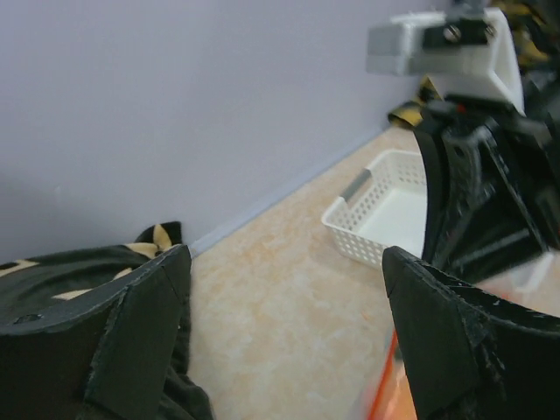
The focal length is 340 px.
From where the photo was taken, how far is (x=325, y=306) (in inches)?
20.55

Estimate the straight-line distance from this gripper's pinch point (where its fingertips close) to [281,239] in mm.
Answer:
525

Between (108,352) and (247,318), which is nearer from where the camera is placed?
(108,352)

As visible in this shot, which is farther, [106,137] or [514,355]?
[106,137]

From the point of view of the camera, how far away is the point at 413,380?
11.4 cm

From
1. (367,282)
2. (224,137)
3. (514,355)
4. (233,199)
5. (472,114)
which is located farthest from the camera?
(233,199)

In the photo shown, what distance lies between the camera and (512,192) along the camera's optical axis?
180 mm

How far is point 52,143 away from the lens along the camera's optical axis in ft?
1.812

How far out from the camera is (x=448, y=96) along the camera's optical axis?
0.647 feet

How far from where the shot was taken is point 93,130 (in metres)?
0.573

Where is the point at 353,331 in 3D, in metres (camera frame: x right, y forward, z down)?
(0.097, 0.476, 0.169)

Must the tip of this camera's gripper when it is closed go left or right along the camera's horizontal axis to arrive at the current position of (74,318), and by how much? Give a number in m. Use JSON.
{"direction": "left", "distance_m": 0.046}

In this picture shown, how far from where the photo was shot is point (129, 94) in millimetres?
574

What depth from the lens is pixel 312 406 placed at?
42.0 centimetres

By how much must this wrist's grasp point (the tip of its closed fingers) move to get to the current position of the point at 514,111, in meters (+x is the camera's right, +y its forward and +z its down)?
(0.112, 0.016, -0.068)

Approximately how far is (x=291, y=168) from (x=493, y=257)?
2.000 feet

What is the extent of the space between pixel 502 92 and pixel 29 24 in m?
0.599

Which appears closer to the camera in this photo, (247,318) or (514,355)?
(514,355)

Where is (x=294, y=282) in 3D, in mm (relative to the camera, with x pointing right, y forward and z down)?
(17, 579, 121)

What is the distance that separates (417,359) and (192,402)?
416 mm

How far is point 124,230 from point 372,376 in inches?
20.53

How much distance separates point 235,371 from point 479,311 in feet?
1.565

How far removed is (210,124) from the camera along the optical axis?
0.662 m

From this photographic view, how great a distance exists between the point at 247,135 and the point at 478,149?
0.579 metres

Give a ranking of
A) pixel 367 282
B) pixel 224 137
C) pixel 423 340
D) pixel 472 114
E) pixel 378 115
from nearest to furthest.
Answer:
pixel 423 340, pixel 472 114, pixel 367 282, pixel 224 137, pixel 378 115

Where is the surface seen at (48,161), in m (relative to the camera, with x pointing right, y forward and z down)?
(-0.391, 0.561, -0.081)

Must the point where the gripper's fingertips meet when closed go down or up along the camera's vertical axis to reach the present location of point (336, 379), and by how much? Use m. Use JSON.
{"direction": "down", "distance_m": 0.197}
